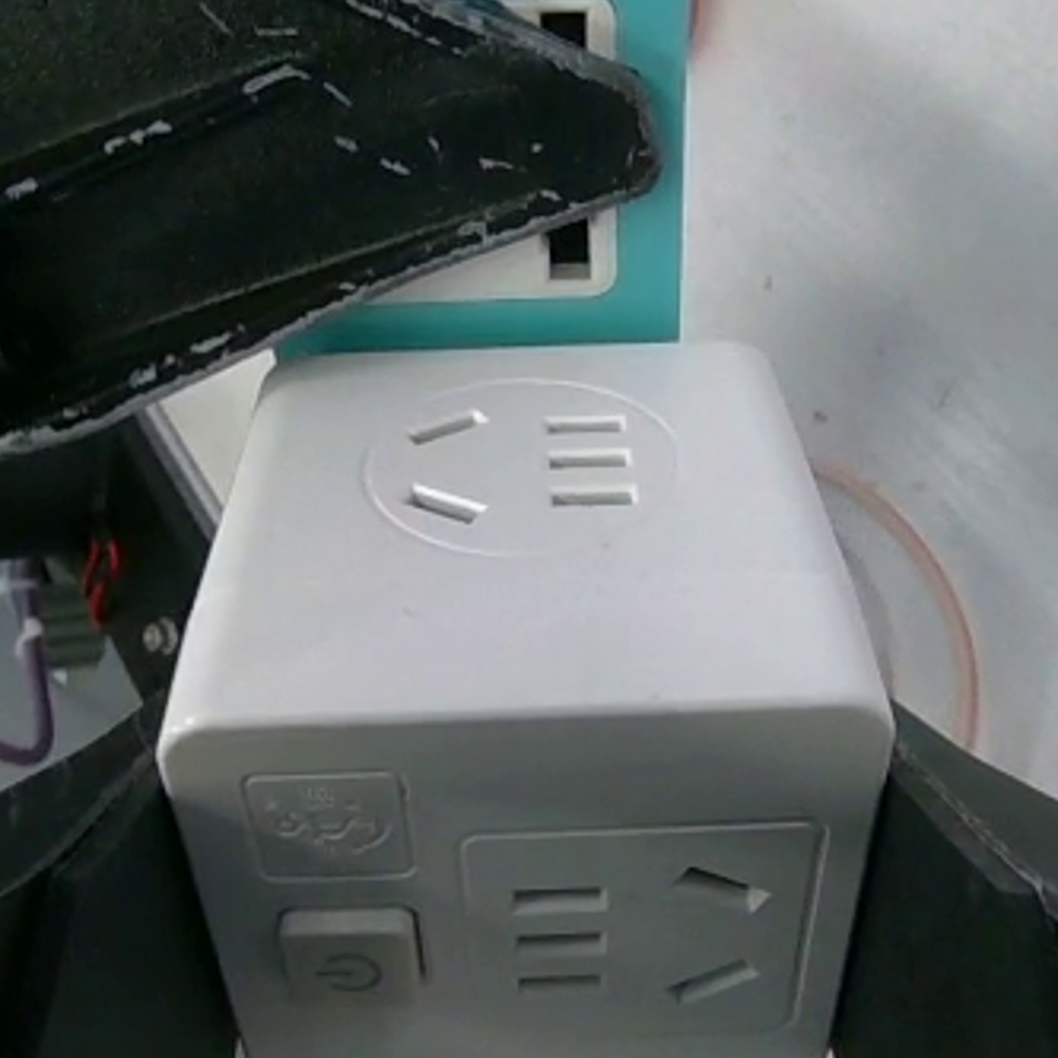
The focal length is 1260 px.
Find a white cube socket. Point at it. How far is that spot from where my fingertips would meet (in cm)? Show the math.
Where the fingertips would meet: at (538, 679), depth ≈ 14.9 cm
White cube socket: at (529, 722), depth ≈ 9.7 cm
Forward = object depth − fingertip depth = 9.7 − 14.9 = -5.2 cm
Right of the fingertips ≈ 0.0 cm
Down from the fingertips ≈ -0.3 cm
Distance = √(forward² + right² + down²) = √((-5.2)² + 0.0² + (-0.3)²) = 5.2 cm
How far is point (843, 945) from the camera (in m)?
0.113
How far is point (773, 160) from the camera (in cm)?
28.2
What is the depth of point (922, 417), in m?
0.262
